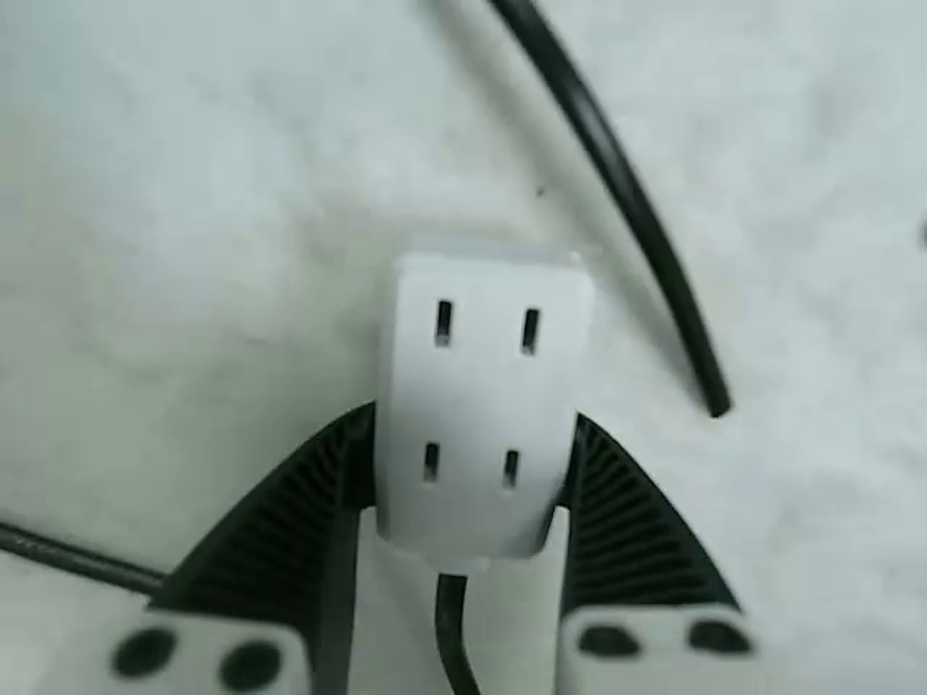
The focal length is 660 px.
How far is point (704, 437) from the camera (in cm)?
15.8
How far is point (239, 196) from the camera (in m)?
0.143
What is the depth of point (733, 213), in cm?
13.5
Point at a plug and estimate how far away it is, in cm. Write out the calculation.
Location: (484, 339)
Endpoints: (380, 392), (575, 422)
Apparent size = sqrt((575 - 380)^2 + (422 - 392)^2) = 197 px
Actual size: about 3.3 cm
Distance from the camera = focal length * actual size / apparent size = 660 * 3.3 / 197 = 11.1 cm
